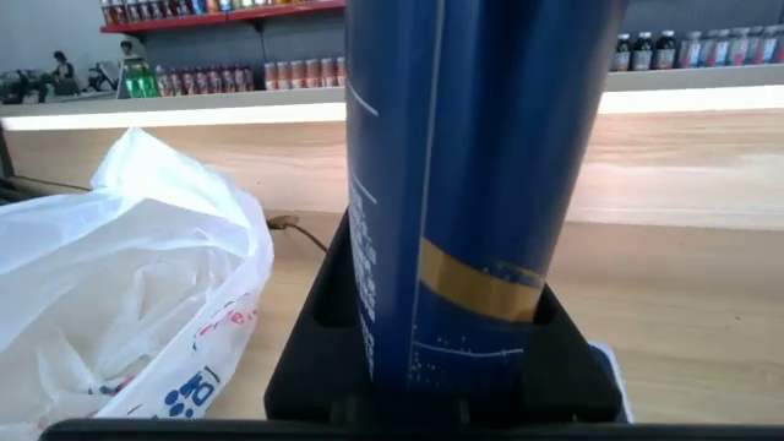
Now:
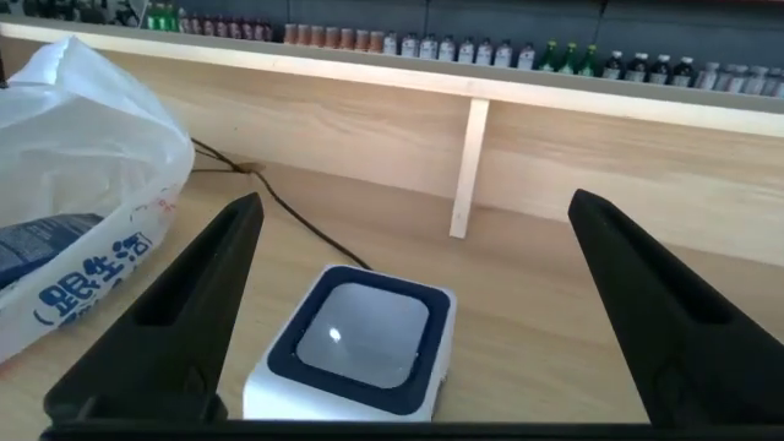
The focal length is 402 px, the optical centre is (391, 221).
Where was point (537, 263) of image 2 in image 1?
[623, 276]
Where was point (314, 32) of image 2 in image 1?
[294, 67]
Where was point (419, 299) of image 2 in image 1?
hidden
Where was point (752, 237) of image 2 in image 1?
out of view
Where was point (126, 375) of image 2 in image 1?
on the gripper
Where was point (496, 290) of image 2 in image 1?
[596, 314]
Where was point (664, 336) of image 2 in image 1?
on the gripper
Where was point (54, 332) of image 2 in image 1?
out of view
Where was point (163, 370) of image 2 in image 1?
on the gripper
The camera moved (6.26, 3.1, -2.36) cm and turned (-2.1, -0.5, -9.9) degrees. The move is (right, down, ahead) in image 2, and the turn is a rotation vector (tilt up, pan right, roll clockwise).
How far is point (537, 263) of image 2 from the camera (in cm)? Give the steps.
Match in image 1: (623, 276)
Lens distortion: small
Without the rotation = (623, 276) rotated by (2.1, 0.5, 9.9) degrees = (615, 301)
Parallax in x = 615 − 537 = 78 px
Pixels from centre = 615 − 391 = 224 px
Depth = (focal length × move right − pixels from centre × move ahead) ÷ parallax = (402 × 6.26 − 224 × (-2.36)) ÷ 78 = (2516.52 − (-528.64)) ÷ 78 = 3045.16 ÷ 78 = 39.0 cm
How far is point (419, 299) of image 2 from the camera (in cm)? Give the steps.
Match in image 1: hidden, so can't triangulate
Depth ≈ 24.8 cm
